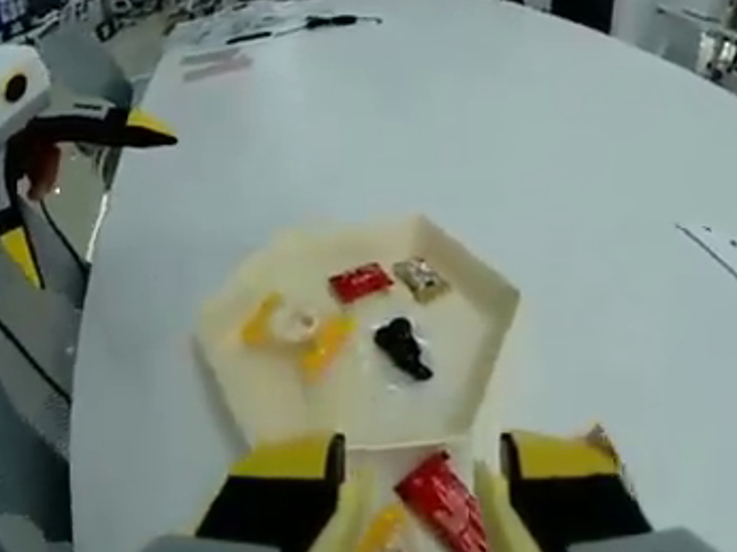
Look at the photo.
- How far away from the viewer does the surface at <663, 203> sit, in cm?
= 40.7
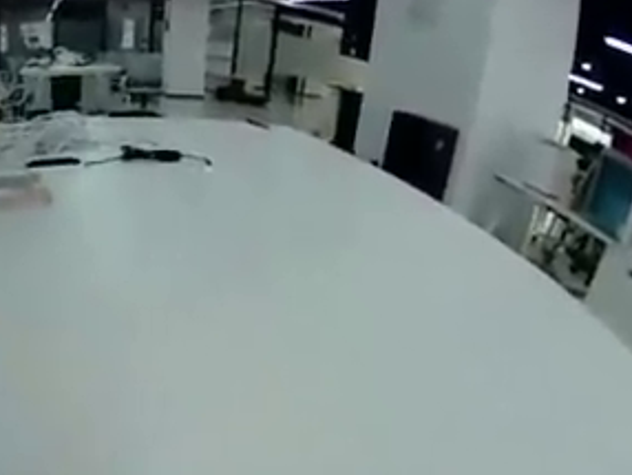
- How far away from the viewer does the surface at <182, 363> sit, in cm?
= 39.6
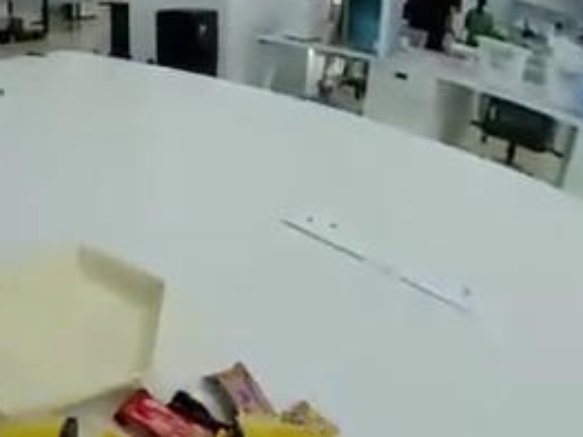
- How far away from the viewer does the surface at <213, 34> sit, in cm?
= 285.4
